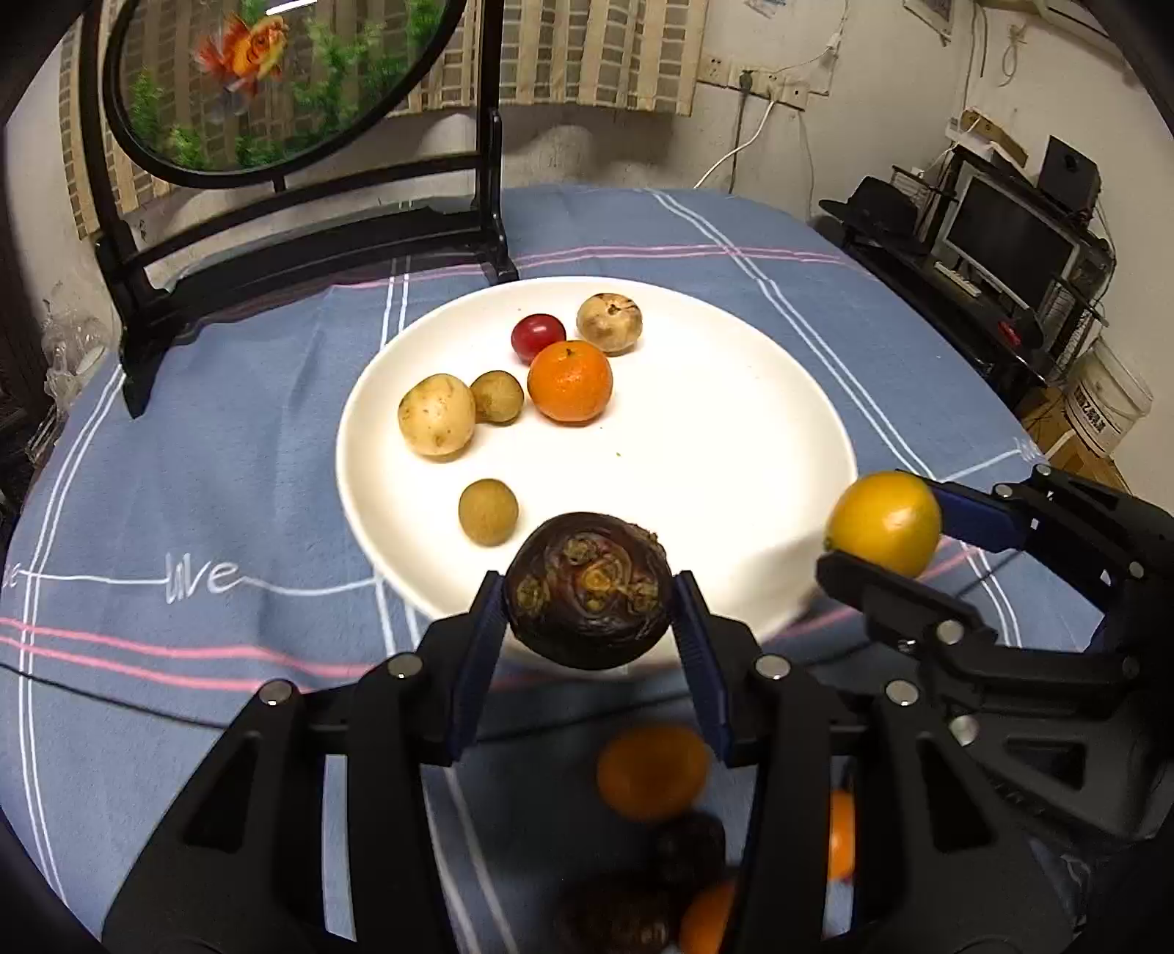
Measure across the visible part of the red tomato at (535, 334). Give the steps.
Physical size ≈ 3.1 cm
Opposite edges: (513, 349), (558, 320)
Size in the image = sqrt((558 - 513)^2 + (349 - 320)^2) = 54 px
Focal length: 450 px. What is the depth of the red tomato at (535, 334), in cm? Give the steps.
Distance from the camera = focal length * physical size / size in the image = 450 * 3.1 / 54 = 25.8 cm
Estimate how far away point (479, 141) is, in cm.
27.9
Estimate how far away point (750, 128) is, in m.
0.835
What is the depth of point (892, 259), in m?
0.882
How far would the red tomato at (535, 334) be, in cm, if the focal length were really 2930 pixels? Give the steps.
Distance from the camera = focal length * physical size / size in the image = 2930 * 3.1 / 54 = 168.2 cm
